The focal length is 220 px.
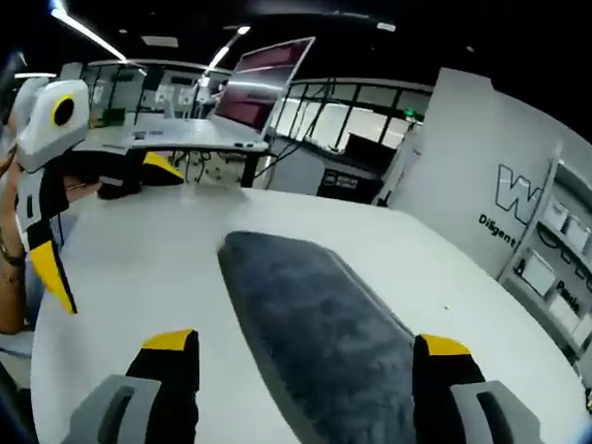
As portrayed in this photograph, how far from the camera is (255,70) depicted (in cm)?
44.2

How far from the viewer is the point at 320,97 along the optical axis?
4.783 meters

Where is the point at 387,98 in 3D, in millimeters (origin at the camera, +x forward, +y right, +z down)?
(3334, 1671, -2329)

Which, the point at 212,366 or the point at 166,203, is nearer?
the point at 212,366

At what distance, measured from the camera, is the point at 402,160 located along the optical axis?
7.334 feet

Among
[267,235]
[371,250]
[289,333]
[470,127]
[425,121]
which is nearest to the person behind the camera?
[289,333]

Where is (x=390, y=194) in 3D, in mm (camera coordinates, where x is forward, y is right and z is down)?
(2445, 1124, -342)

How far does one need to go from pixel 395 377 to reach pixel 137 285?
0.272 m

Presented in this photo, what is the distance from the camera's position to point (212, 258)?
26.6cm

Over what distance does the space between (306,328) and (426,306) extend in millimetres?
255

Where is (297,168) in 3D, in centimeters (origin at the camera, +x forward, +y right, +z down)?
(245.2, 1.1, -60.9)

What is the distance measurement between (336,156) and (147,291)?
256.6 centimetres

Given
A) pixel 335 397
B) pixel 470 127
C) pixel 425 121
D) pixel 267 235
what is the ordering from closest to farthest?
pixel 335 397
pixel 267 235
pixel 470 127
pixel 425 121

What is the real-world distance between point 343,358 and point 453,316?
297mm

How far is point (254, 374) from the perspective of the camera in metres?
0.147

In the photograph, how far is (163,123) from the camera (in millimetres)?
425

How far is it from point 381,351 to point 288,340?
93 millimetres

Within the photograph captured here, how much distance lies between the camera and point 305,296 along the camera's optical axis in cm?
23.1

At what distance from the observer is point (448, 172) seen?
6.770ft

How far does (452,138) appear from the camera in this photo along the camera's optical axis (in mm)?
1974

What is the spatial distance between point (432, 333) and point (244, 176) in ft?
1.905

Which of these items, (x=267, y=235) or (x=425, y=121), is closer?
(x=267, y=235)

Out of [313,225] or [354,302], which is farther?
[313,225]
